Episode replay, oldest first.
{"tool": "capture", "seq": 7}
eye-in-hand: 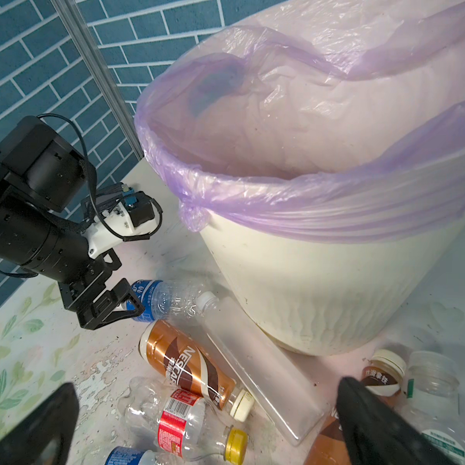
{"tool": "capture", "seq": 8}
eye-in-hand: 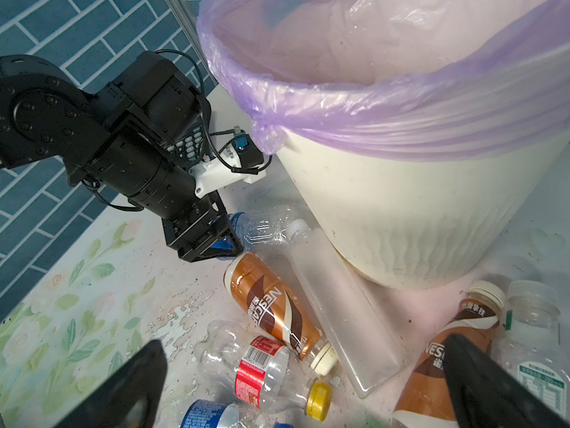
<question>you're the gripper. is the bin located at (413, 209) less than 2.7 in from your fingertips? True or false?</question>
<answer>False.</answer>
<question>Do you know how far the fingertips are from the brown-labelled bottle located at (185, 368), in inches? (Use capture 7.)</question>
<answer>10.2 in in a straight line.</answer>
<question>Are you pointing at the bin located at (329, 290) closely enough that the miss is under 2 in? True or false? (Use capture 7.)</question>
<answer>False.</answer>
